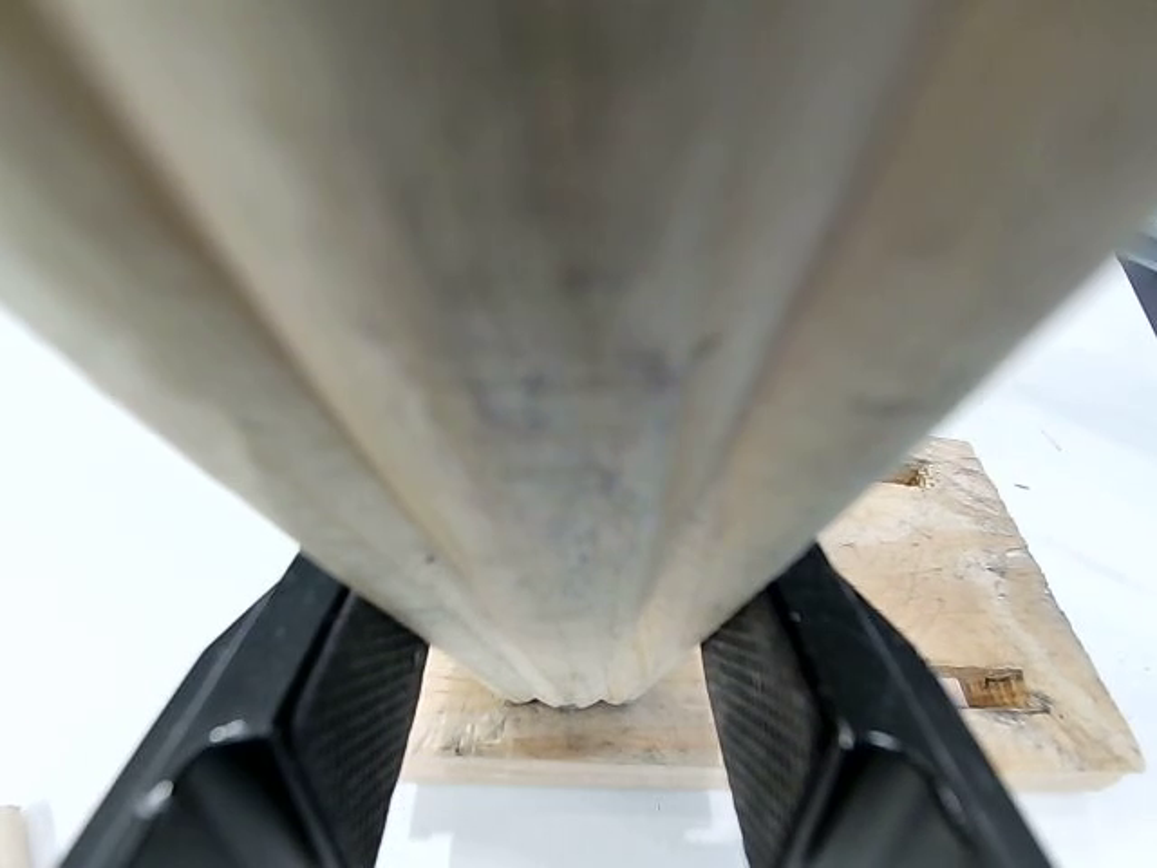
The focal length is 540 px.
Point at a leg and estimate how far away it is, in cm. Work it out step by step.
Location: (543, 362)
Edges: (60, 352), (1009, 352)
Size in pixels = 1009 - 60 = 949 px
Physical size ≈ 6.5 cm
Distance = focal length * physical size / size in pixels = 540 * 6.5 / 949 = 3.7 cm
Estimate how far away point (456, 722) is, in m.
0.104
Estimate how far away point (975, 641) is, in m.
0.129
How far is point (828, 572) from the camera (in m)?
0.065
